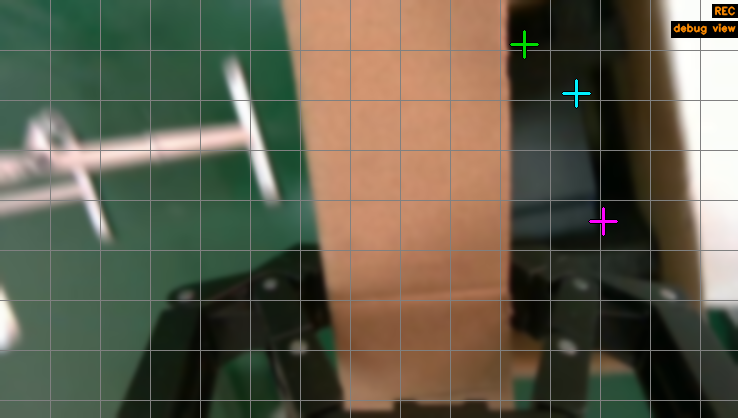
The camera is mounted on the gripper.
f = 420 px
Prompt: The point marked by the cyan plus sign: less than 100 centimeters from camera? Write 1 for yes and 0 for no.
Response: 1

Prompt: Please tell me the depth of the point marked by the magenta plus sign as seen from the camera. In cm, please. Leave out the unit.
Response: 59.6

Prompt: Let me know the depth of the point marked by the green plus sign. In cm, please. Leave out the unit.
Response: 52.5

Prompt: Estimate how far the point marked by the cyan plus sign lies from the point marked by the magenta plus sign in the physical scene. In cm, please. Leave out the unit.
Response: 18.9

